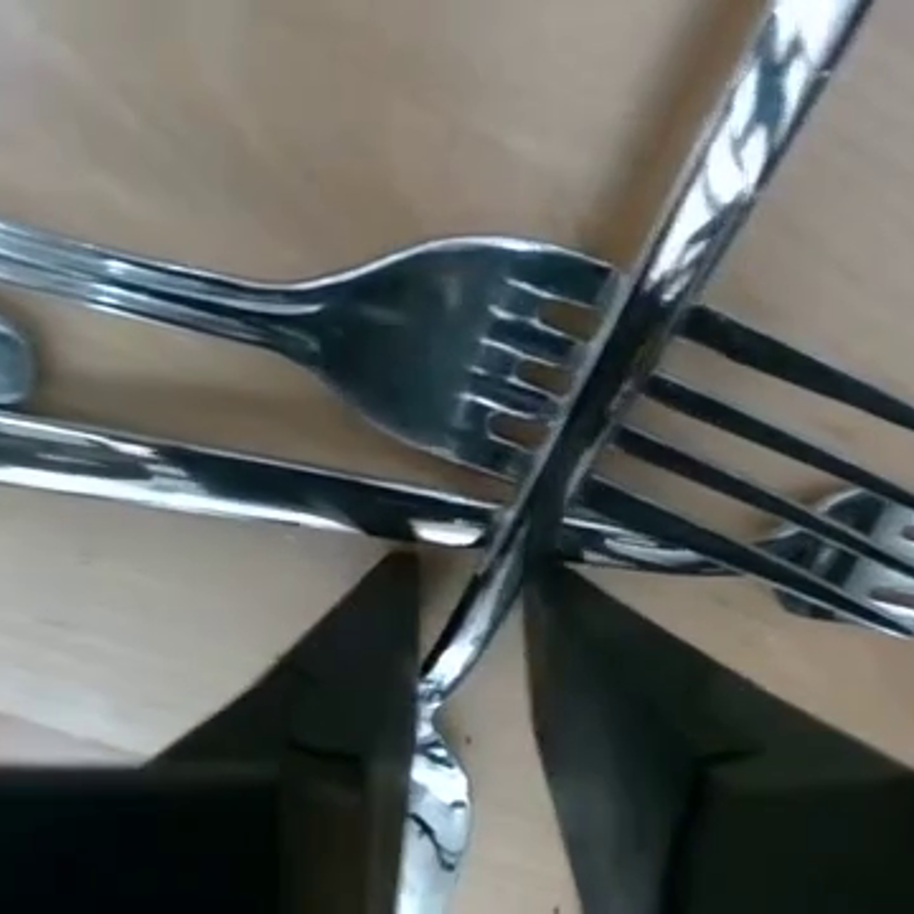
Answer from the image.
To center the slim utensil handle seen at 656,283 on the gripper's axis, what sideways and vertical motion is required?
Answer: 1.7cm right; 4.2cm up
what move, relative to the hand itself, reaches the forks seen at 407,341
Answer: 0.9cm left; 3.6cm up; 0.9cm back
